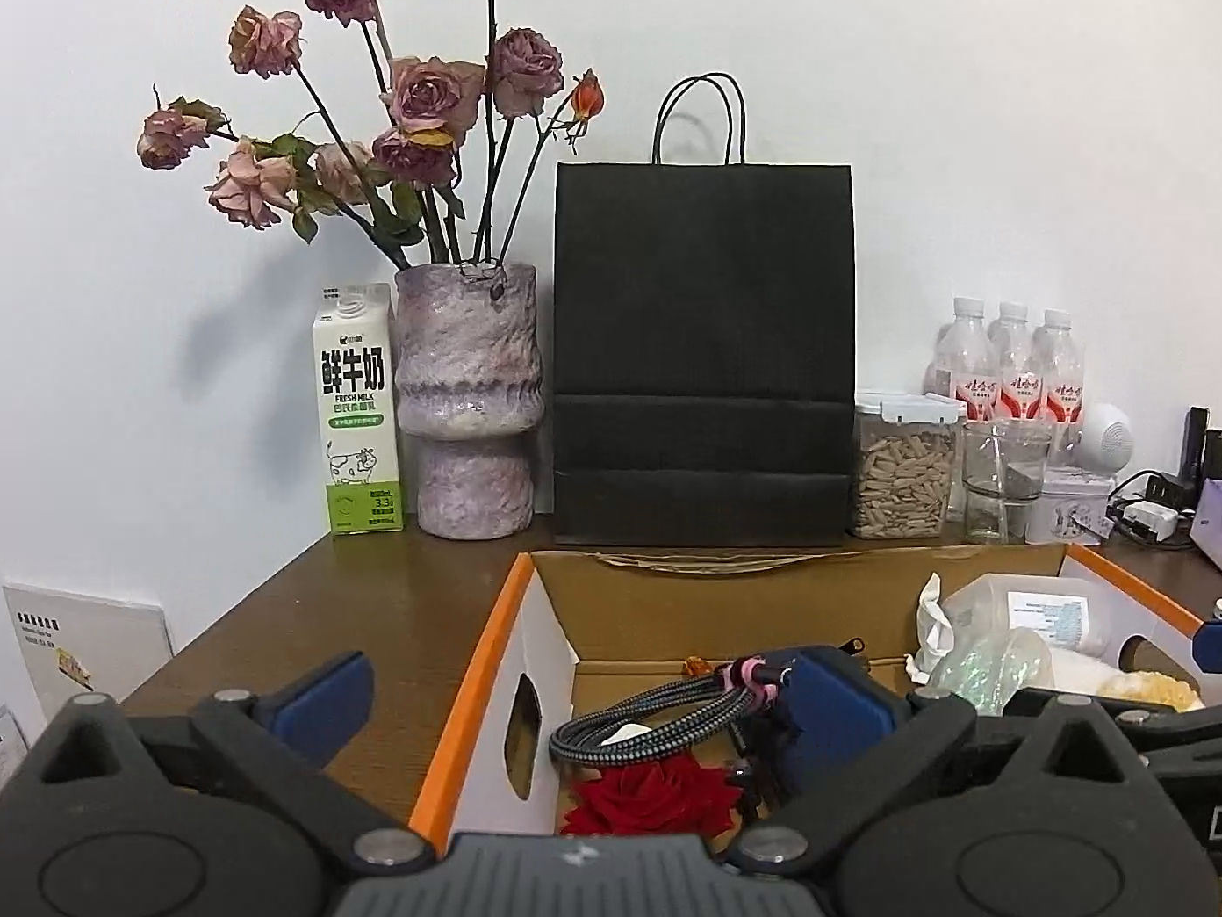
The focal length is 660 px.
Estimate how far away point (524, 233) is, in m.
0.608
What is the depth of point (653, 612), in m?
0.344
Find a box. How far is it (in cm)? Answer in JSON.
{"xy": [580, 632], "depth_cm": 34.9}
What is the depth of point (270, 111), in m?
0.598
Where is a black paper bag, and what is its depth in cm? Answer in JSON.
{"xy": [702, 287], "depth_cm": 51.5}
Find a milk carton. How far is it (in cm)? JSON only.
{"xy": [361, 489], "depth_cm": 59.3}
